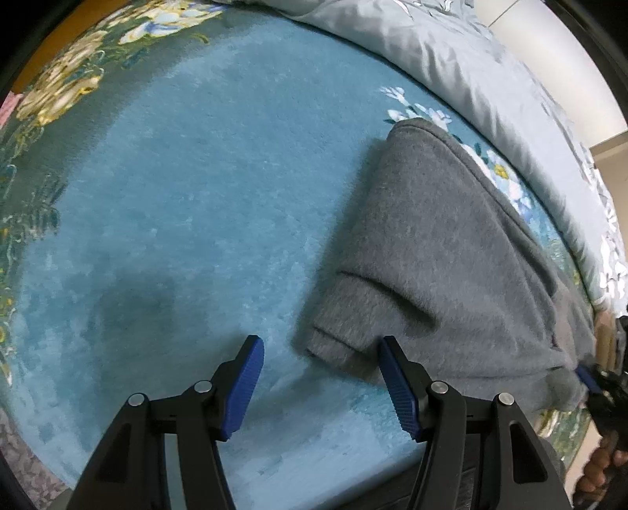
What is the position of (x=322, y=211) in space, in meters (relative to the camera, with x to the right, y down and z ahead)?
(0.003, -0.034, 0.134)

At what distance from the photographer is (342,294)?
0.11 meters

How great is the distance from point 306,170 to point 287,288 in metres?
0.07

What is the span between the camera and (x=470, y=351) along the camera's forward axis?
0.12m

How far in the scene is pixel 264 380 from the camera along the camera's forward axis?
11.1 cm

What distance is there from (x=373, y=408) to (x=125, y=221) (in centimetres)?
17.9

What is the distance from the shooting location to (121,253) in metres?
0.10

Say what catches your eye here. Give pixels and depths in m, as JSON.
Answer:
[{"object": "teal flowered blanket", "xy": [187, 196], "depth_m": 0.116}, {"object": "grey fleece garment", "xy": [432, 242], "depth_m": 0.120}]

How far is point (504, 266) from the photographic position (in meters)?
0.14

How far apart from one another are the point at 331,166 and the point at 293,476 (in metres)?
0.19

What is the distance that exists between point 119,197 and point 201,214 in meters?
0.06

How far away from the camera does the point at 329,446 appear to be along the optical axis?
0.11 metres

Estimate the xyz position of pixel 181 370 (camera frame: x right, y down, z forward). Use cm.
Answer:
(-6.8, 4.9, 9.9)

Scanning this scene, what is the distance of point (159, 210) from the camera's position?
0.11 m

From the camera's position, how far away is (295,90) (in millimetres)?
144
